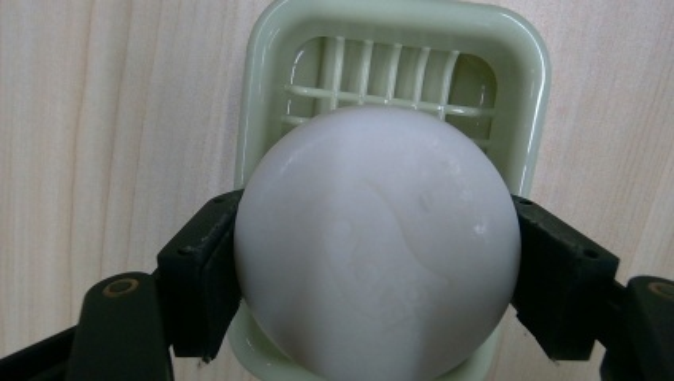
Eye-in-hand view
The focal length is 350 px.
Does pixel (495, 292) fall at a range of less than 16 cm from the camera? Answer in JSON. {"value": true}
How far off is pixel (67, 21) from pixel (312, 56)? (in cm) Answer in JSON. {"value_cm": 9.4}
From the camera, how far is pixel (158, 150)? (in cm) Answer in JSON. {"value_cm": 13.2}
